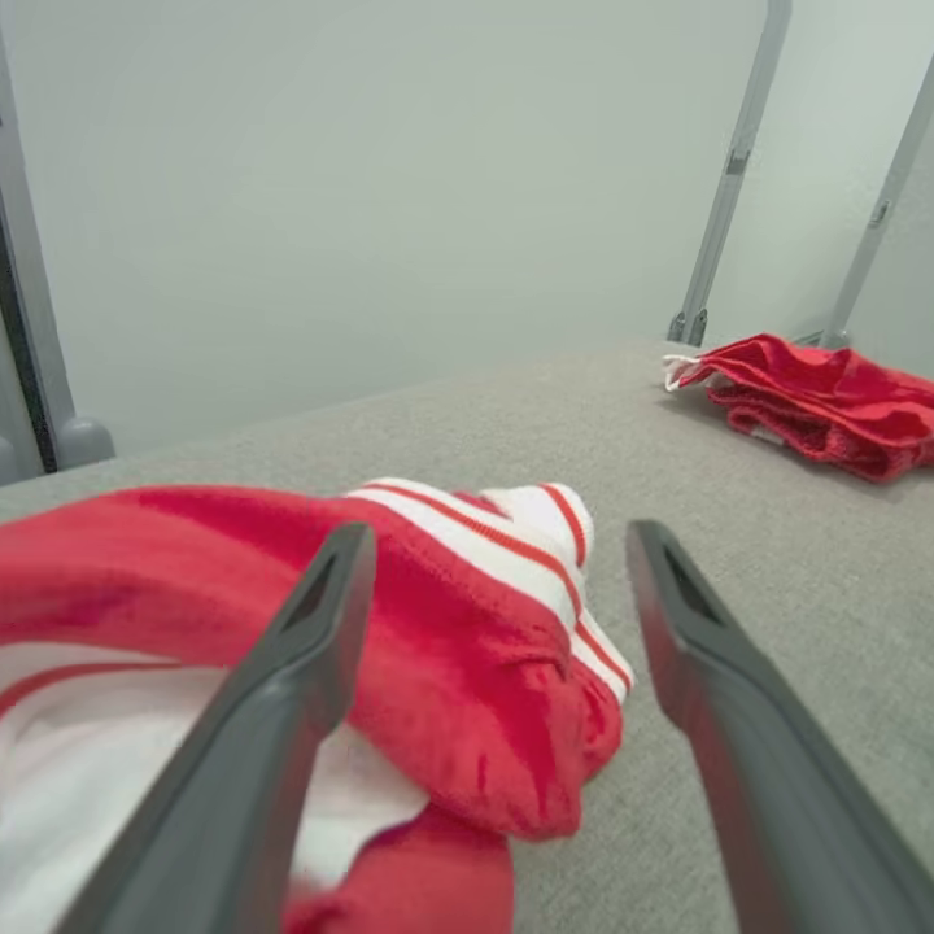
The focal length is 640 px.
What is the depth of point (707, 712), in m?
0.074
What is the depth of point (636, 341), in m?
0.575
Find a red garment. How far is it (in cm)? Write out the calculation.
Location: (868, 419)
Edge pixels: (807, 455), (849, 349)
Size in pixels = √((849 − 807)² + (455 − 349)²) = 114 px
Physical size ≈ 6.2 cm
Distance = focal length × physical size / size in pixels = 640 × 6.2 / 114 = 34.8 cm
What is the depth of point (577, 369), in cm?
48.6
